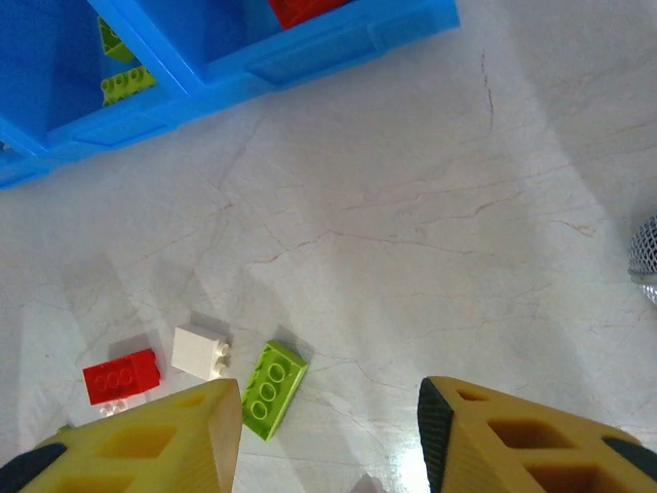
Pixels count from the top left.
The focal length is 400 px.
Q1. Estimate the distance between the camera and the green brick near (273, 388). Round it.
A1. 27 cm

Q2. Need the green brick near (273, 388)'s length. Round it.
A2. 7 cm

